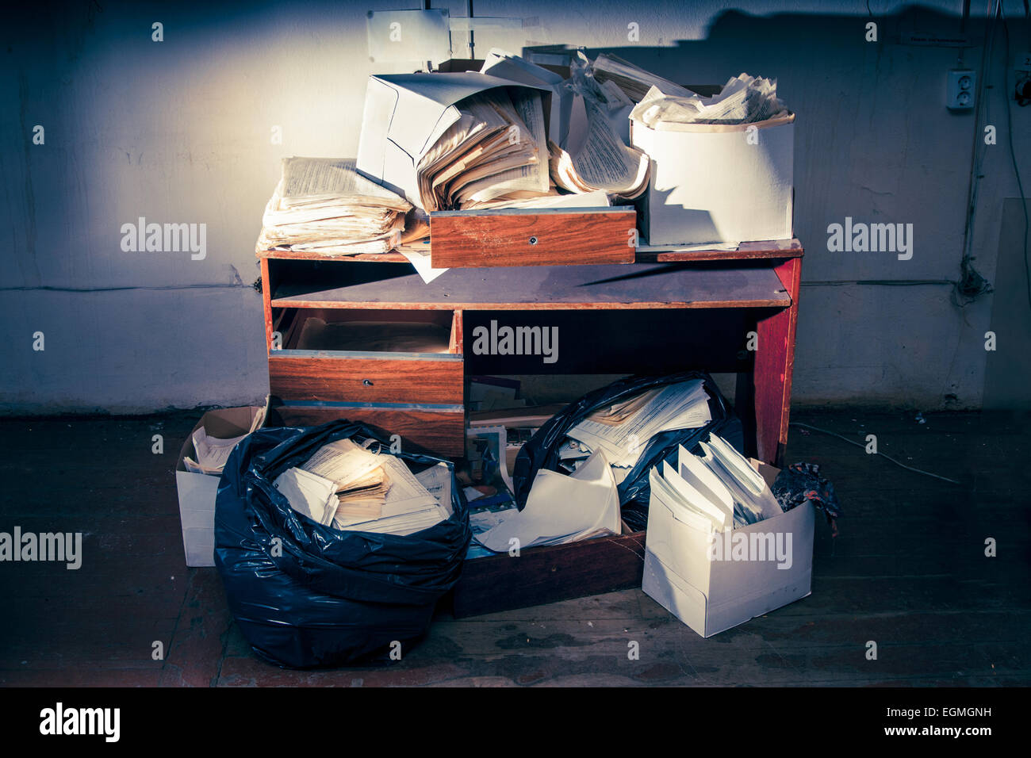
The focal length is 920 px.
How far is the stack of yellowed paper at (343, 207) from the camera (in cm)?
233.8
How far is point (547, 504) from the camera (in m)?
2.373
